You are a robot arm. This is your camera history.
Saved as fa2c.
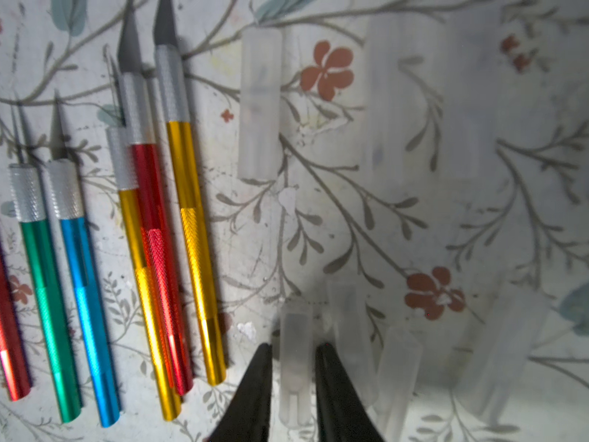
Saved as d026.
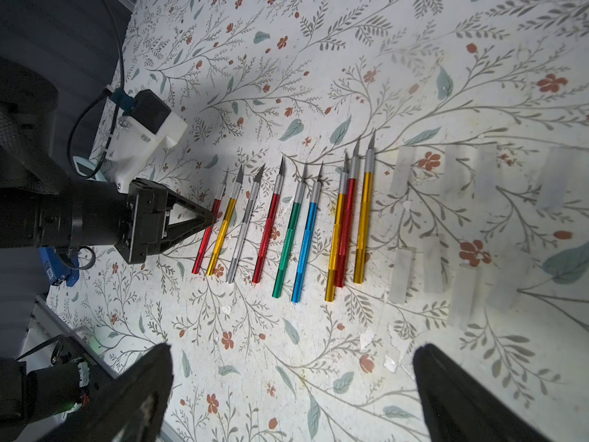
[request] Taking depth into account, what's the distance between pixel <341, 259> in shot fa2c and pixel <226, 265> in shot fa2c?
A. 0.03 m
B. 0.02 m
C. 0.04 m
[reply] C.
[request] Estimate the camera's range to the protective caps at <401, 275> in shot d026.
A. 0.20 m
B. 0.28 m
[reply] A.
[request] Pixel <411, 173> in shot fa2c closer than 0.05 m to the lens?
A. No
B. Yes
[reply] A.
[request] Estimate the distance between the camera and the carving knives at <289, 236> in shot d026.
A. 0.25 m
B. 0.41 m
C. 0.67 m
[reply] A.
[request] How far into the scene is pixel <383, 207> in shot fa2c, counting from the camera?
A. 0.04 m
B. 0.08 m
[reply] B.
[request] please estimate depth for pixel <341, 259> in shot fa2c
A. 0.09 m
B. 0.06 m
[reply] A.
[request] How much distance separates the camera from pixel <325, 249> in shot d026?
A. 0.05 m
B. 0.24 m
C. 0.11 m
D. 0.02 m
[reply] B.
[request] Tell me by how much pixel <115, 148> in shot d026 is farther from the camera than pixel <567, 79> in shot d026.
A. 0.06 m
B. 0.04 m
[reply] A.
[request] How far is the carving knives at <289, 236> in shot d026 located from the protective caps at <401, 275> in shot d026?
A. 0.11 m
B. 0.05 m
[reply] A.
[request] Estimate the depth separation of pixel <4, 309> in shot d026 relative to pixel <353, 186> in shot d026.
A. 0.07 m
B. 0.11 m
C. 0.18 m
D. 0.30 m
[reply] D.
